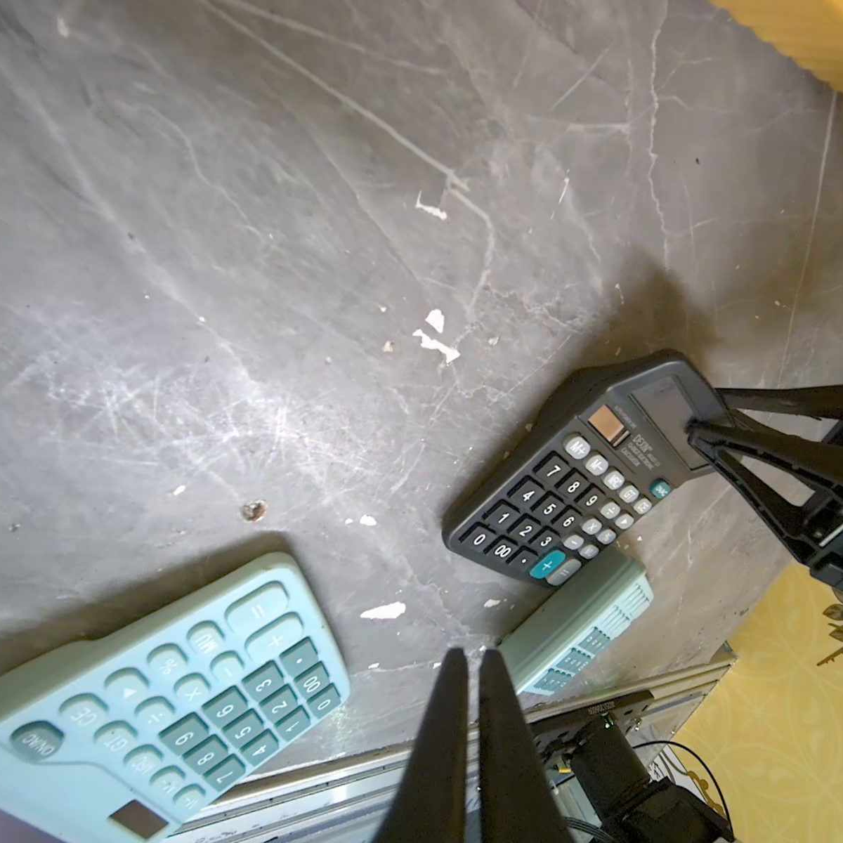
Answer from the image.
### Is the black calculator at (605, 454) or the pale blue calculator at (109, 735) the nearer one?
pale blue calculator

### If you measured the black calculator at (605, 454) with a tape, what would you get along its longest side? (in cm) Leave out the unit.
14.7

